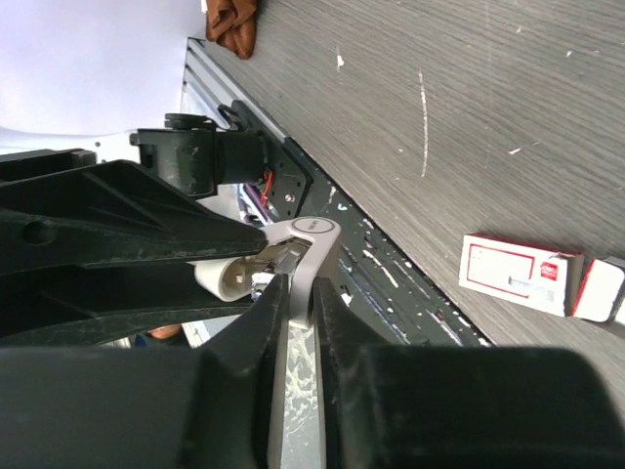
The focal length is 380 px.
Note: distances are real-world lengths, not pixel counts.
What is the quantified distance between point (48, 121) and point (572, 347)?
2.369ft

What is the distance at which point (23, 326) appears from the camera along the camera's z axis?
0.132m

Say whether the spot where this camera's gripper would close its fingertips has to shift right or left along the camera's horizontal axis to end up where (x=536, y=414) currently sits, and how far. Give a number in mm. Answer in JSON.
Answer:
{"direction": "right", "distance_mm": 21}

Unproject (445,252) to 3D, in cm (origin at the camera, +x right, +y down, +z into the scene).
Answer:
(10.6, 1.0, 29.2)

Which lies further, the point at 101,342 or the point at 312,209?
the point at 312,209

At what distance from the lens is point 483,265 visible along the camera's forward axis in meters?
0.252

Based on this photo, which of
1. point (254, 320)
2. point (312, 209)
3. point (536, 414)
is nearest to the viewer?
point (536, 414)

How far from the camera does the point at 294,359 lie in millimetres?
493

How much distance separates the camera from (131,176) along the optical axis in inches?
6.70

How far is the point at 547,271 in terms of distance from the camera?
217mm

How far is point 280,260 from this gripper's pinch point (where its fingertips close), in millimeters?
28

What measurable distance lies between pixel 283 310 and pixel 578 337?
20.8 centimetres

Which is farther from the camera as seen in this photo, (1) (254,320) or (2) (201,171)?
(2) (201,171)

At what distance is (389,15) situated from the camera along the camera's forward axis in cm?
30.4

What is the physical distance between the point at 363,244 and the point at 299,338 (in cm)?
17.4

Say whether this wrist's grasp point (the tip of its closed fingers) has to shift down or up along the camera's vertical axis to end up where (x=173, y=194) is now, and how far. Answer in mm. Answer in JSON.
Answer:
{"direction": "up", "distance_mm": 37}

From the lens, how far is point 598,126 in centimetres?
20.4

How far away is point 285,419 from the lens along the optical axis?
1.744 feet

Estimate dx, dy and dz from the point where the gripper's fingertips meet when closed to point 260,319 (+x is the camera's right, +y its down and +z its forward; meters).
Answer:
(-0.010, 0.003, -0.051)

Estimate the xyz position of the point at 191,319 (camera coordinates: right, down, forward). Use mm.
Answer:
(-48, 34, 159)

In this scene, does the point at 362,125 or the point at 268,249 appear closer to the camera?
the point at 268,249

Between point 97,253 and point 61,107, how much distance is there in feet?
1.967

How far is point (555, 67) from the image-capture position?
0.710ft

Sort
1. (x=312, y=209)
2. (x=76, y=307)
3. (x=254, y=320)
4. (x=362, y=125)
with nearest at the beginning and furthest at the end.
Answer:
(x=254, y=320) → (x=76, y=307) → (x=362, y=125) → (x=312, y=209)

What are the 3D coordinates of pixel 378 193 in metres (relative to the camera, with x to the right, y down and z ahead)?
(0.063, -0.040, 0.342)

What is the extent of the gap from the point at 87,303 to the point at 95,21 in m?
0.569

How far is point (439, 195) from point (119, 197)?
224mm
